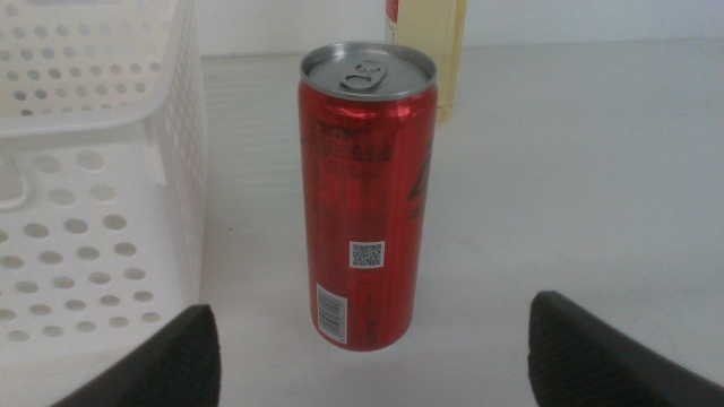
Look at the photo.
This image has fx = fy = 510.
Prompt: Find the yellow bottle and give the pixel.
Response: (430,40)

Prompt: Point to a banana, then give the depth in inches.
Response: I can't find the banana in this picture.

Prompt: Do you see a can anywhere?
Response: Yep

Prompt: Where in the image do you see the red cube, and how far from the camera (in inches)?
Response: I can't spot any red cube.

